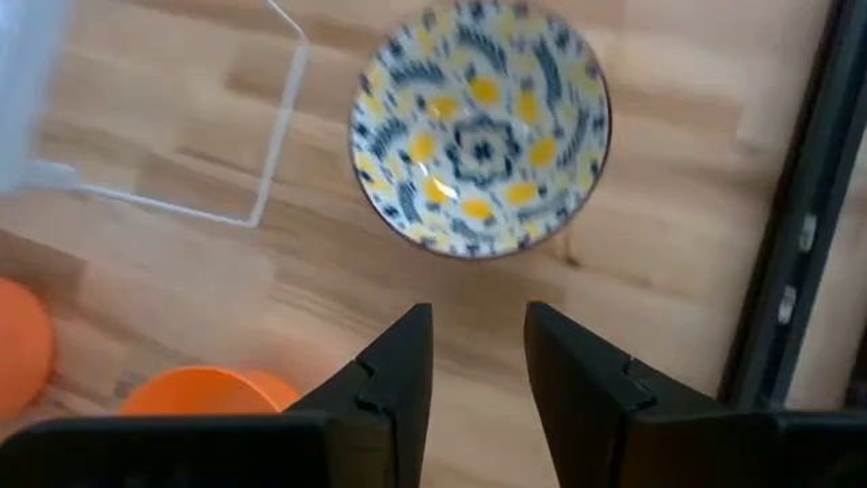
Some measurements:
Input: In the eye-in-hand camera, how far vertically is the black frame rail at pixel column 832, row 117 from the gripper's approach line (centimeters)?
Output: 4.0 centimetres up
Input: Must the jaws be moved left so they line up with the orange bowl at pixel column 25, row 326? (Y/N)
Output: Y
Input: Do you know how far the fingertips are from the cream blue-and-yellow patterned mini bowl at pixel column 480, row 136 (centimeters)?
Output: 15.6 centimetres
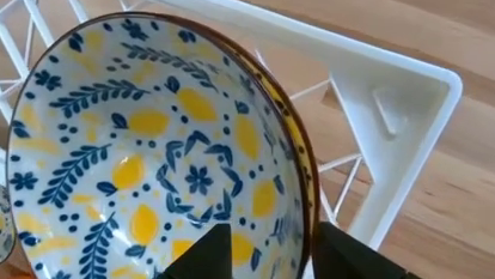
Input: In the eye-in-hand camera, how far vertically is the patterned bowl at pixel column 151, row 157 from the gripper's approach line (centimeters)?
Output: 0.1 centimetres up
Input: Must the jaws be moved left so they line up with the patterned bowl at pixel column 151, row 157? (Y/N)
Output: Y
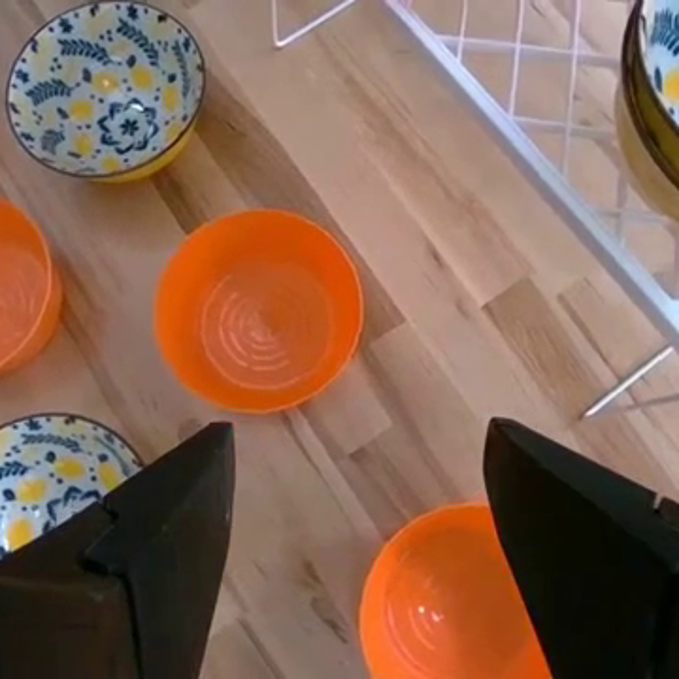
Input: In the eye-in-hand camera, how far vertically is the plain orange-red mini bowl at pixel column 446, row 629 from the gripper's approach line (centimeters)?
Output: 22.5 centimetres down
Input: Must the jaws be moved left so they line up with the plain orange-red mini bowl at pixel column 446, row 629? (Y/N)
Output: N
